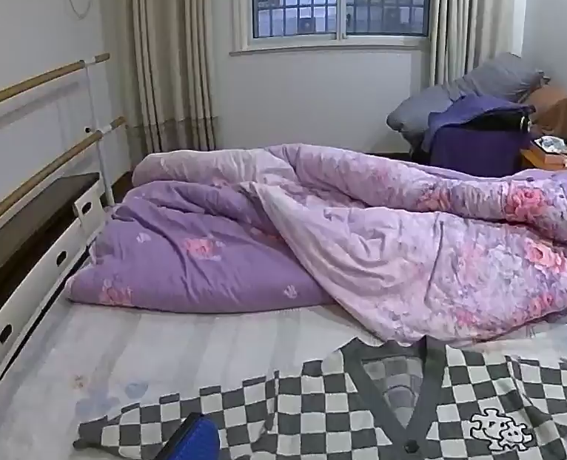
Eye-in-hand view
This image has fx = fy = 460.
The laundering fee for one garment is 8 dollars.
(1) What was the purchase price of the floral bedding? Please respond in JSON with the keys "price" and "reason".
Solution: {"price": null, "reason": "The purchase price cannot be determined from the photo."}
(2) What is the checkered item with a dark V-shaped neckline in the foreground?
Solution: A cardigan
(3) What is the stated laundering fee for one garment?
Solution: 8 dollars
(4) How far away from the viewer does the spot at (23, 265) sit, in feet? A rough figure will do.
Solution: 6 ft
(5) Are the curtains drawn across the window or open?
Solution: Open
